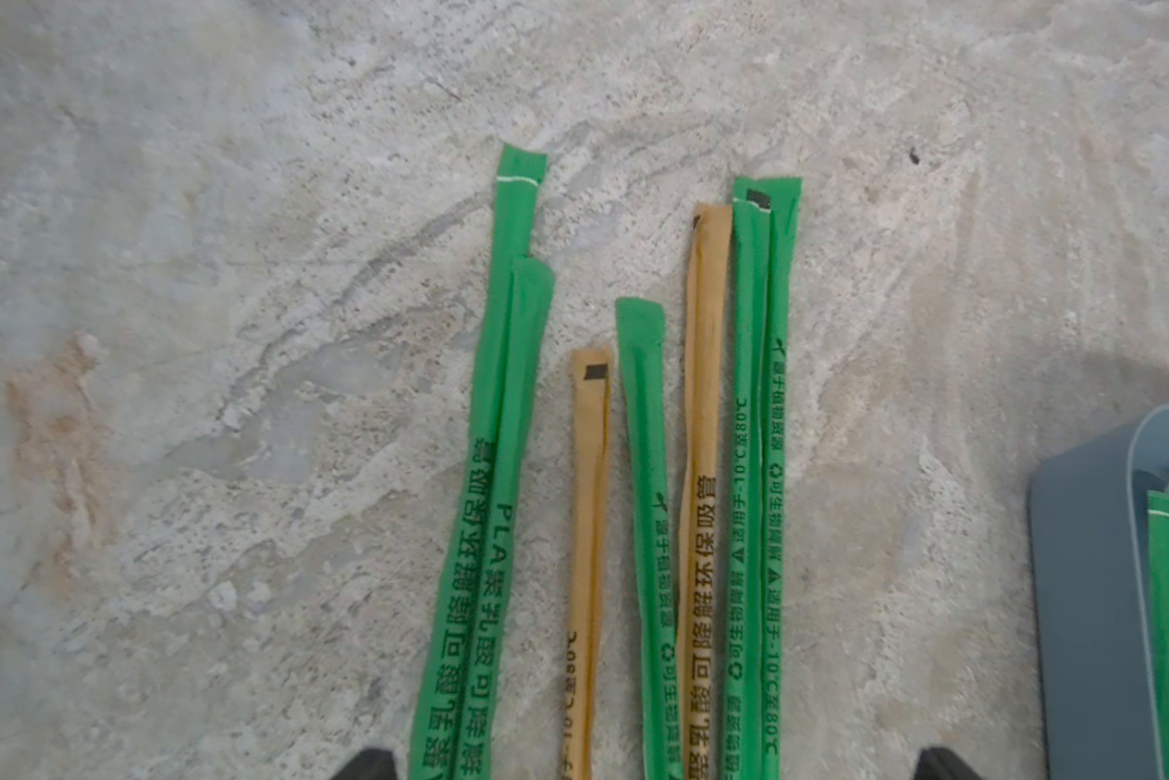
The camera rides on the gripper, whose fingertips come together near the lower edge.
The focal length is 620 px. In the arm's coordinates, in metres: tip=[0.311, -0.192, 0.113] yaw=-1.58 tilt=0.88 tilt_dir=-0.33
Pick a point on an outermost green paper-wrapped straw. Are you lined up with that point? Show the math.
Outermost green paper-wrapped straw: at (533, 280)
Where the gripper would land if it went straight down: (542, 720)
Gap right in the picture: about -0.013 m
Gap up in the picture: about 0.126 m
Picture right, in the arm's axes = (cos(yaw), sin(yaw)) = (cos(-1.58), sin(-1.58)) = (-0.009, -1.000)
Picture up, in the arm's axes = (-sin(yaw), cos(yaw)) = (1.000, -0.009)
Move = gap right * picture right + gap up * picture up = -0.013 * (-0.009, -1.000) + 0.126 * (1.000, -0.009) = (0.126, 0.012) m
Goal = tip + move = (0.311, -0.192) + (0.126, 0.012) = (0.437, -0.180) m
Distance to move = sqrt(0.126^2 + 0.012^2) = 0.127 m
Lined up (within 0.02 m)? 0.127 >= 0.02, so no
